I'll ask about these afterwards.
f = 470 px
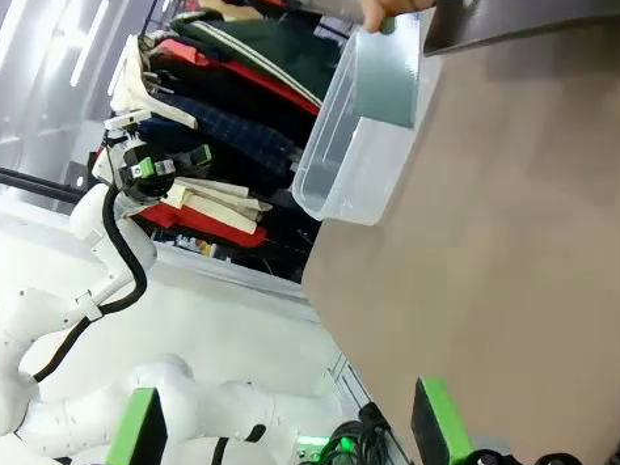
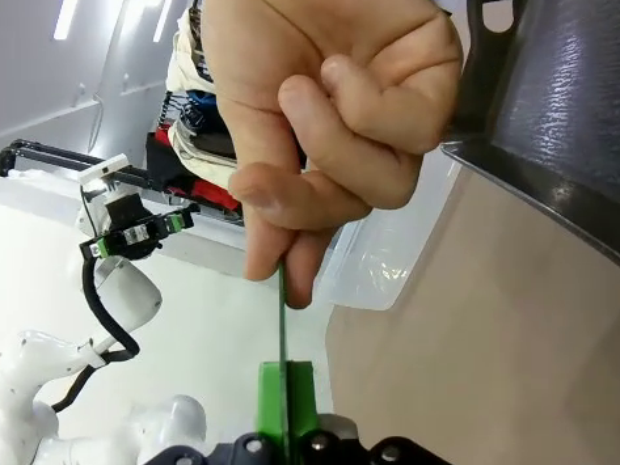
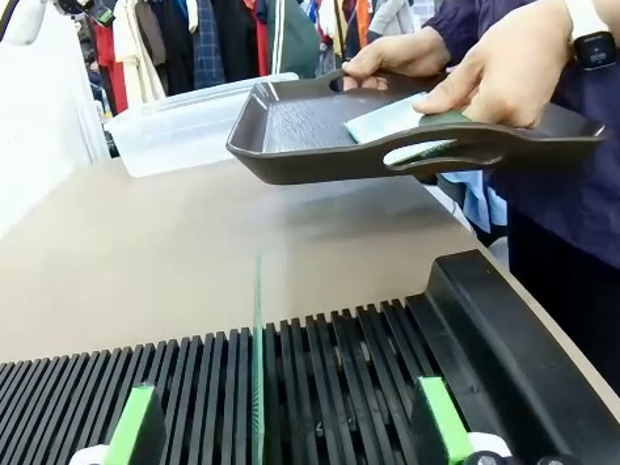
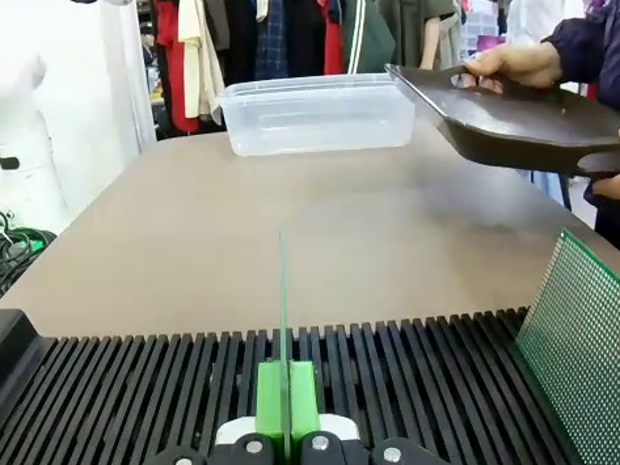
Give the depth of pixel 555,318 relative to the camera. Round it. Roughly 0.2 m.
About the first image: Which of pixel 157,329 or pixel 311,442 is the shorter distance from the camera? Pixel 311,442 is closest.
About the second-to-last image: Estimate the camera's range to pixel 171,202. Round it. Maybe 0.6 m.
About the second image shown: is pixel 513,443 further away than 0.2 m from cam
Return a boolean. True
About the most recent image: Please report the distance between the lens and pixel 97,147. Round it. Roughly 1.8 m.
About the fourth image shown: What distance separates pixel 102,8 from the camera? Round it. About 1.7 m.
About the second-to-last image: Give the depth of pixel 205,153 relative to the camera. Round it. Roughly 0.7 m.
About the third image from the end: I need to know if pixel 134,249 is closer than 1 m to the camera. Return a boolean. True
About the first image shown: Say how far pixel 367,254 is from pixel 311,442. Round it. Best guess: 0.4 m.
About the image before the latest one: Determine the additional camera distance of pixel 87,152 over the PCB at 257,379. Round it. Depth difference is 1.8 m.
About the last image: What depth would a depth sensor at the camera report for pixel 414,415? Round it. Its depth is about 0.2 m.
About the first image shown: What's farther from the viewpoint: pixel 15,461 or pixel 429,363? It's pixel 15,461.
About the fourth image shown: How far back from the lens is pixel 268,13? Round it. I'd say 1.8 m.
